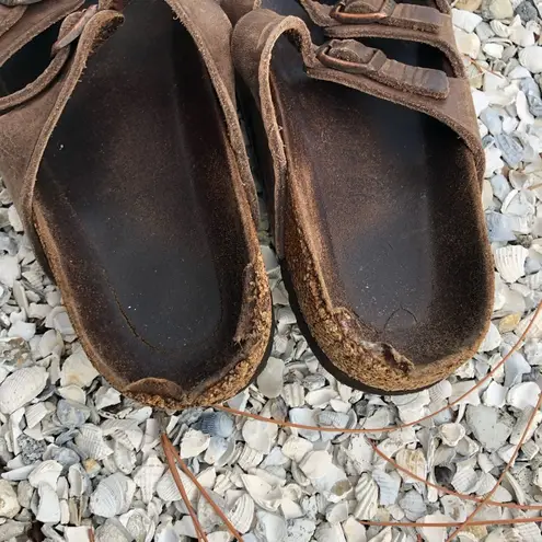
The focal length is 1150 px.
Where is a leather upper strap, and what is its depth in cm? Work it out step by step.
Location: (346, 75)
Edge pixels: (234, 59), (475, 116)
Size in the image = √((475 - 234)² + (116 - 59)²) = 248 px
True size ≈ 9.7 cm
Distance = focal length · true size / size in the image = 1150 · 9.7 / 248 = 45.0 cm
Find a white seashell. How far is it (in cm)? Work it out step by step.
Location: (149, 477)
Edge pixels: (143, 502), (154, 456)
Size in the image = √((154 - 143)² + (502 - 456)²) = 47 px
True size ≈ 2.0 cm
Distance = focal length · true size / size in the image = 1150 · 2.0 / 47 = 48.9 cm
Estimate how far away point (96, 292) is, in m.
0.471
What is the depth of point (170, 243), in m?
0.483
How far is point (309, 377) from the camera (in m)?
0.511
